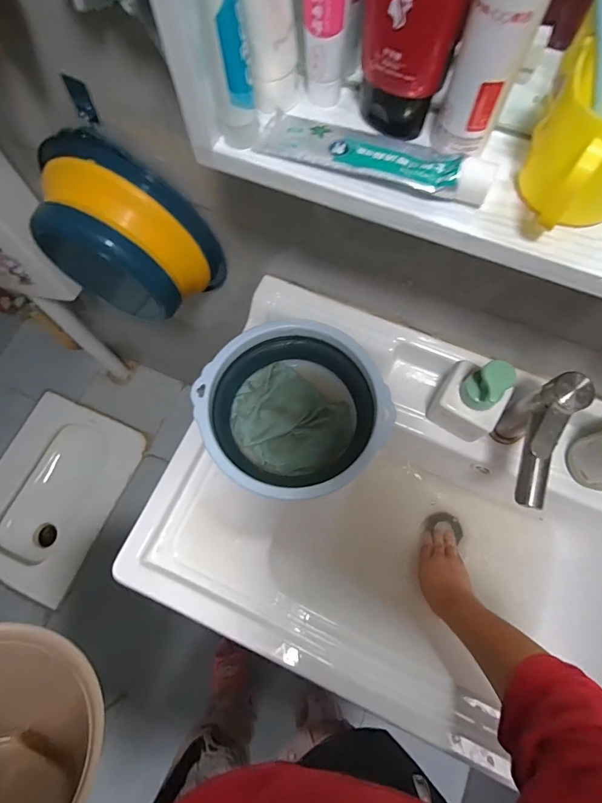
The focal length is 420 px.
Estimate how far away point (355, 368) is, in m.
0.513
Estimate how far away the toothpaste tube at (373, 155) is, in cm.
29.2
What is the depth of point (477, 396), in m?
0.500
